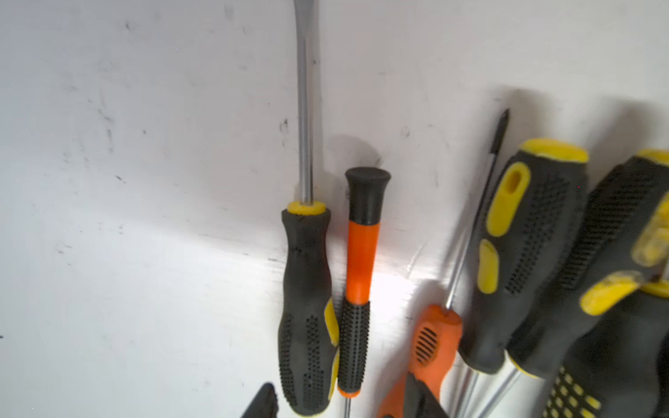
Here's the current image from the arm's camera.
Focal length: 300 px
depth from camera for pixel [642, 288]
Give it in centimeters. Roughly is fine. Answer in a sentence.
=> In this image, the depth of pixel [642, 288] is roughly 10 centimeters.
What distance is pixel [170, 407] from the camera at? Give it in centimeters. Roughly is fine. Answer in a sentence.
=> From the lens, pixel [170, 407] is about 16 centimeters away.
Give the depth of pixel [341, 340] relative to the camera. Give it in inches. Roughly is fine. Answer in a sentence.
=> Pixel [341, 340] is at a depth of 5 inches.
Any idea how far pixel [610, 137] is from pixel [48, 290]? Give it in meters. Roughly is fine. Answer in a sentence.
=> From pixel [610, 137] to pixel [48, 290] it is 0.24 meters.
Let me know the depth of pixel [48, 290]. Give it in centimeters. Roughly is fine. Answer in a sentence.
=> The distance between the lens and pixel [48, 290] is 15 centimeters.
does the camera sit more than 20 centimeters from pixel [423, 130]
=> no
